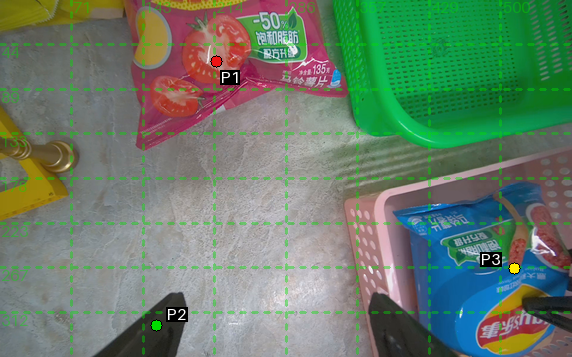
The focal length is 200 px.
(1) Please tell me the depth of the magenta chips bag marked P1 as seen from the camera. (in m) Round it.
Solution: 0.16
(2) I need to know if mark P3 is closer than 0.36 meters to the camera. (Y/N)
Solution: Y
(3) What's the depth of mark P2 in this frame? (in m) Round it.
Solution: 0.07
